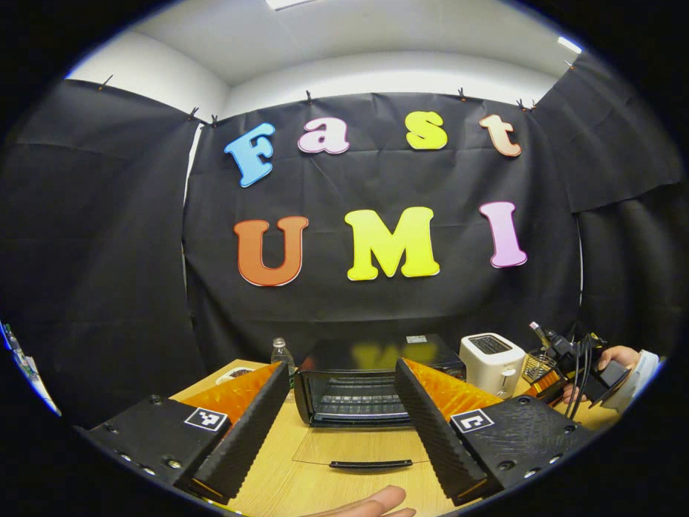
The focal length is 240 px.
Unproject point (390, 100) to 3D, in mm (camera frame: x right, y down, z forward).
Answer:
(214, -853, 876)

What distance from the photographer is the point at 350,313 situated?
79.9 centimetres

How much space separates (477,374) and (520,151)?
1.013 metres

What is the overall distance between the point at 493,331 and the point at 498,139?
92.0 centimetres

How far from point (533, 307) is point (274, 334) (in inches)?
40.18

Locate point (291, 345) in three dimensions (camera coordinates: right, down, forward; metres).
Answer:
(-0.197, 0.365, 0.806)

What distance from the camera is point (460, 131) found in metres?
0.817

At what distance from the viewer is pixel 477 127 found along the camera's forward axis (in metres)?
0.790

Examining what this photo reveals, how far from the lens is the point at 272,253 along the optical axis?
0.861 metres

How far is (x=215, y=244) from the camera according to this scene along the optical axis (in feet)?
2.859

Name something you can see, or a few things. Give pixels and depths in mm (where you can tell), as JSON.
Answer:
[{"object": "table", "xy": [281, 475]}, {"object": "oven", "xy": [357, 386], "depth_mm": 517}]

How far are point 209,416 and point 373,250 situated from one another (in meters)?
0.791

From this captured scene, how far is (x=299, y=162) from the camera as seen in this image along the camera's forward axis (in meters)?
0.894

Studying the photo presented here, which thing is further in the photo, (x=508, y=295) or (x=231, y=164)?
(x=231, y=164)

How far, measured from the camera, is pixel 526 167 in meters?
0.709

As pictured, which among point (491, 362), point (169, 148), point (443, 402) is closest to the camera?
point (443, 402)

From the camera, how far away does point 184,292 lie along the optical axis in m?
0.805

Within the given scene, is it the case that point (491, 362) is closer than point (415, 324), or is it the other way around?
point (491, 362)
